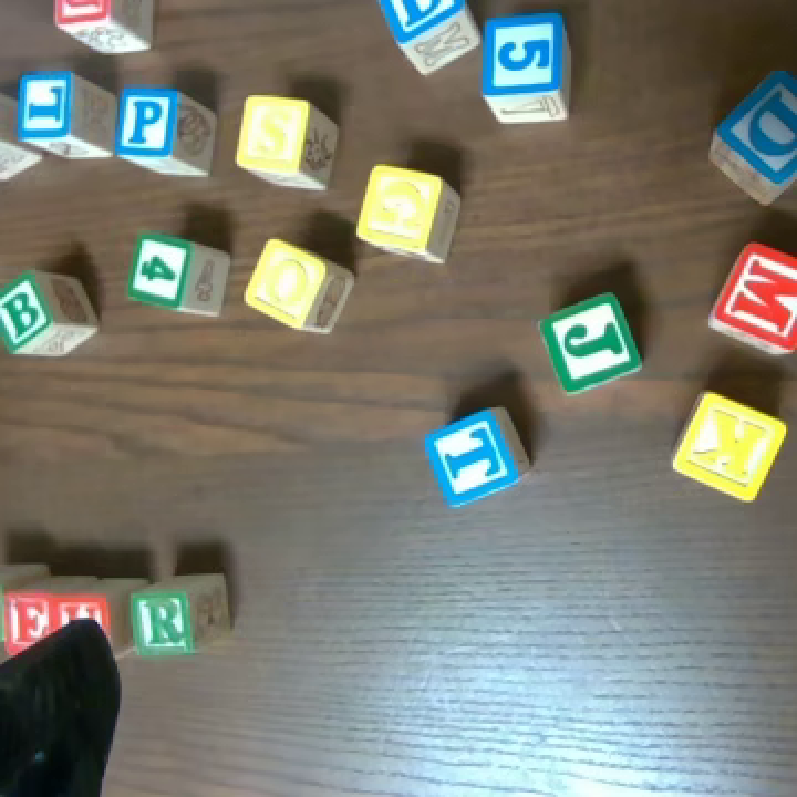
- I'd like to know the width of the green-framed cube at 596,355. A rough figure will do.
- Approx. 0.03 metres
- Estimate the yellow-faced block at 733,435's real width, not how big it looks in the image. A rough figure will do.
- Approx. 0.03 metres
